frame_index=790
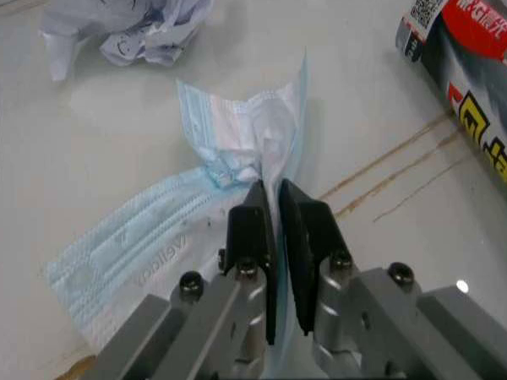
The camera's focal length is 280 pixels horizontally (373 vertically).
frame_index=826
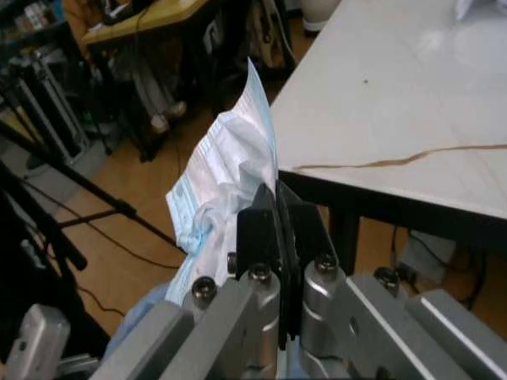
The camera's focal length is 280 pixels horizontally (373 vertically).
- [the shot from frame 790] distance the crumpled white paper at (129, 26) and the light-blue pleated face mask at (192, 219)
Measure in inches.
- 5.9 inches
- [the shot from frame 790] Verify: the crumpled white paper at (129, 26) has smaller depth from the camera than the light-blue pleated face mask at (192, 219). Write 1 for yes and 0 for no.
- 0
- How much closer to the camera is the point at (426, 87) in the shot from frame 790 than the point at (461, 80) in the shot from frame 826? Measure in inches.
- 5.1 inches
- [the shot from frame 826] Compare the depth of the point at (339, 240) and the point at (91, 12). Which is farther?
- the point at (91, 12)
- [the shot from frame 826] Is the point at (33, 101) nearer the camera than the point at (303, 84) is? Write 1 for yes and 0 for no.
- 0
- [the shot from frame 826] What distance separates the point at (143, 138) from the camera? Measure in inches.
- 76.4 inches
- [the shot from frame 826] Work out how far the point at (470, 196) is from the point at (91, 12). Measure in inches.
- 80.3 inches
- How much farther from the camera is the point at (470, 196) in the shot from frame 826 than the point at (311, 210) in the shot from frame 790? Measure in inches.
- 4.0 inches
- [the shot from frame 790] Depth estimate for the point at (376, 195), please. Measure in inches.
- 5.0 inches
